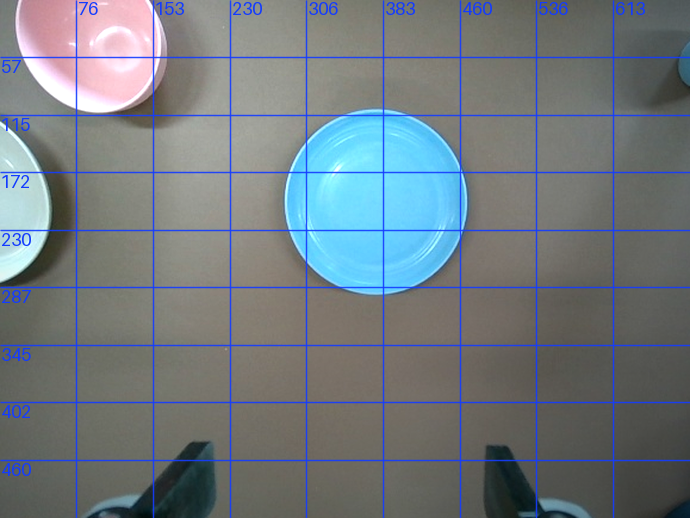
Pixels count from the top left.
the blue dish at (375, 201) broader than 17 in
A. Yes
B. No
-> B
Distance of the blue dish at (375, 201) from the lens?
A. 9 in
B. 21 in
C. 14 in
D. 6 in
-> B
